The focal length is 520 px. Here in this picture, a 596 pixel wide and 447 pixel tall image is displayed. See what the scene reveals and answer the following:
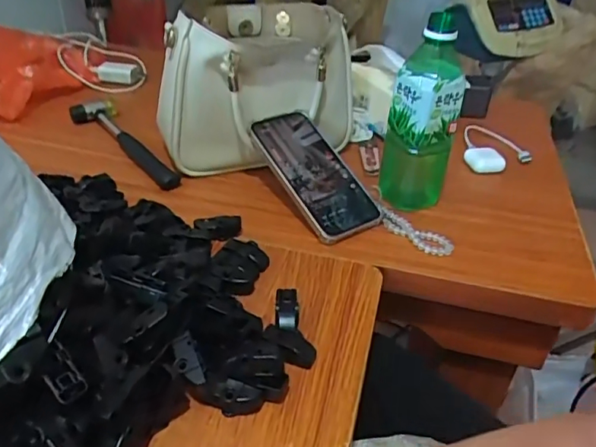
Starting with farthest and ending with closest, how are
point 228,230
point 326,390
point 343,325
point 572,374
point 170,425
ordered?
1. point 572,374
2. point 228,230
3. point 343,325
4. point 326,390
5. point 170,425

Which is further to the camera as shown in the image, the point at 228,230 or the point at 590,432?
the point at 228,230

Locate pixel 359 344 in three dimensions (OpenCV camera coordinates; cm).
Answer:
(4.8, 9.5, 41.0)

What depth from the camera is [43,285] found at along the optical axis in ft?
1.01

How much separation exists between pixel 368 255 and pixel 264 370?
0.19 m

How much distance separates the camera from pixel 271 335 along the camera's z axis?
0.40m

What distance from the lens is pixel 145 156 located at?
63.3cm

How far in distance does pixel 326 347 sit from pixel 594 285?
260 millimetres

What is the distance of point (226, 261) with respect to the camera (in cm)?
47.1

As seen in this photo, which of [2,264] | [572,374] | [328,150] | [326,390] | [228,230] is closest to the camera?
[2,264]

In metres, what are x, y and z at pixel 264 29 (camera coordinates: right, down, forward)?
(-0.042, -0.243, 0.654)

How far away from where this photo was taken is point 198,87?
562 millimetres

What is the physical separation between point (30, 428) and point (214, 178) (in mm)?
368

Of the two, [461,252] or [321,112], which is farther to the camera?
[321,112]

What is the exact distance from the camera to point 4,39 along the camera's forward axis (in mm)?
873

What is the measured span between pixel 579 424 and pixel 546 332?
0.23 metres

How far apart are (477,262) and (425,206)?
0.10 metres

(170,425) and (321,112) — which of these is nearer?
(170,425)

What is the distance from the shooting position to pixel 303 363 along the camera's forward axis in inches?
15.89

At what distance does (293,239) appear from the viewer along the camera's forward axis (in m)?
0.53

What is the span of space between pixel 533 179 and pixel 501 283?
0.21 m

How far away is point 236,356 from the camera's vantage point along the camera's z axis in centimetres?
36.4

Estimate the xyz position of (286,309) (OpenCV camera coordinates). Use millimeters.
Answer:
(-10, 72, 435)
